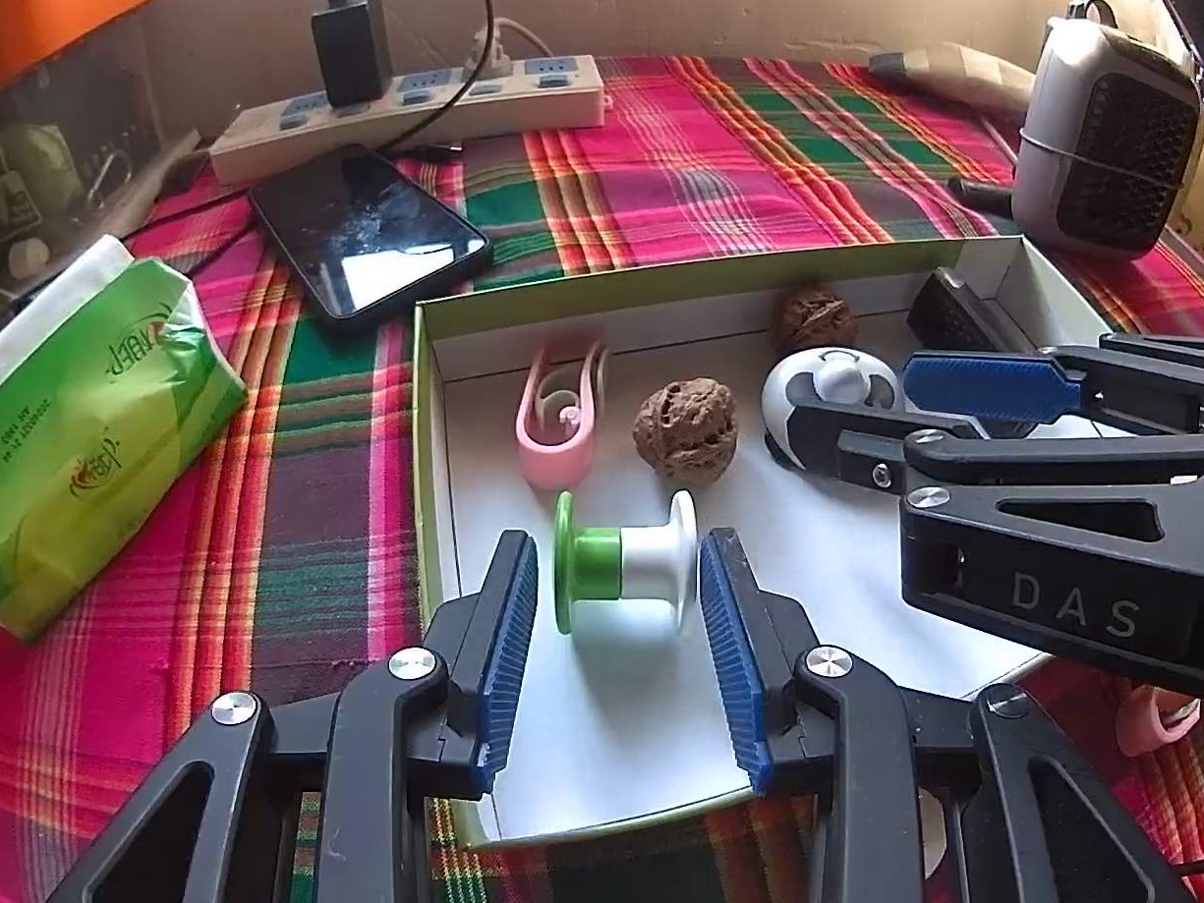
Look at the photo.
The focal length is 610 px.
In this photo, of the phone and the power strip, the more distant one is the power strip.
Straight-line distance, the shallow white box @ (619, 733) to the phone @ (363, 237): twenty-two centimetres.
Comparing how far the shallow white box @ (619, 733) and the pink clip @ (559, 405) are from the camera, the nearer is the shallow white box.
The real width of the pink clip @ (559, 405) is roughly two centimetres.
